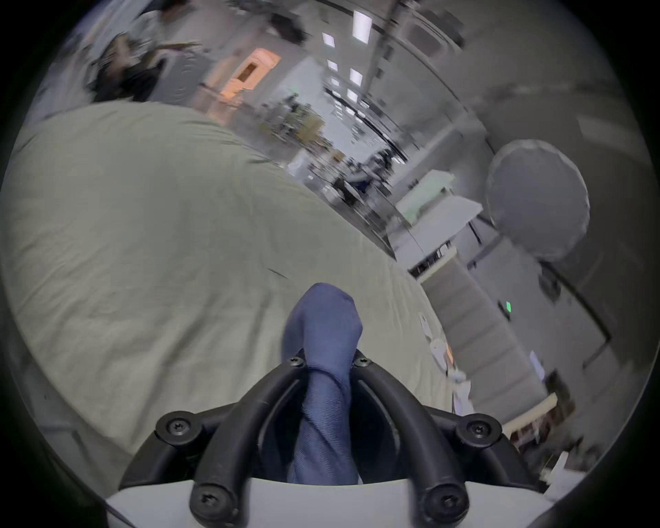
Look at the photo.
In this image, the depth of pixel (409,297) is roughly 94.7 cm.
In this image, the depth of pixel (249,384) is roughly 21.1 cm.
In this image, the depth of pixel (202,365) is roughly 18.6 cm.
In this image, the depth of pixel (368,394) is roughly 6.9 cm.
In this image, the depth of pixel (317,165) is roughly 473.5 cm.
